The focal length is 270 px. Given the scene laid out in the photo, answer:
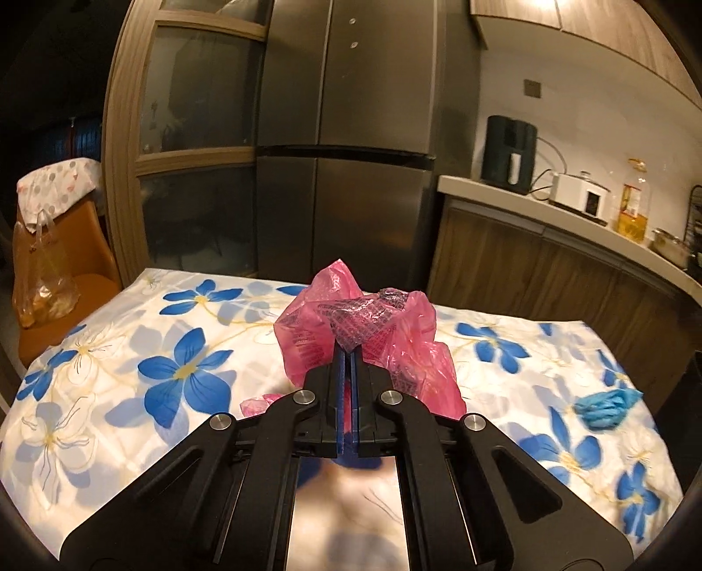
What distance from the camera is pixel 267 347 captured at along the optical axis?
0.764 ft

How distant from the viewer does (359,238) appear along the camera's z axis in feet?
2.60

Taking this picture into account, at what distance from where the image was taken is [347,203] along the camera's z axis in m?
0.77

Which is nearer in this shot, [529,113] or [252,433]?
[252,433]

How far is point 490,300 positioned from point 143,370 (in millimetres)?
840

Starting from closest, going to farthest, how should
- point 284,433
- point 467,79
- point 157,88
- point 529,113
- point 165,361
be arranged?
point 284,433
point 165,361
point 157,88
point 467,79
point 529,113

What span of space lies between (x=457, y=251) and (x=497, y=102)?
84.1 centimetres

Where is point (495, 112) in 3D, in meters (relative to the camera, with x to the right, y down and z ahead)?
(0.689, -0.779, 0.929)

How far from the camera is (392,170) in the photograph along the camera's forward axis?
662 millimetres

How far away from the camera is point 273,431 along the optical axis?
6.3cm

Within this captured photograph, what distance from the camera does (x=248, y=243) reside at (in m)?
1.18

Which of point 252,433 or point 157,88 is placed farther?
point 157,88

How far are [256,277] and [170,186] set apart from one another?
1.938 feet

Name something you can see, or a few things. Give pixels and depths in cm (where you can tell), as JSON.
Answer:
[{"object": "fridge", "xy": [347, 144], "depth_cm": 70.4}, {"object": "orange chair", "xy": [91, 240]}, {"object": "crumpled pink plastic bag", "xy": [351, 320], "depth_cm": 11.3}, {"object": "blue glove", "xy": [608, 406]}]

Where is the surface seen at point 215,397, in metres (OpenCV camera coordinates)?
(-0.100, 0.089, 0.170)

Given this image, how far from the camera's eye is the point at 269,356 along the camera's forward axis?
0.725ft

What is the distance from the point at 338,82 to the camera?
0.64 m

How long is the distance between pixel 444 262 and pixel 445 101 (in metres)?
0.49
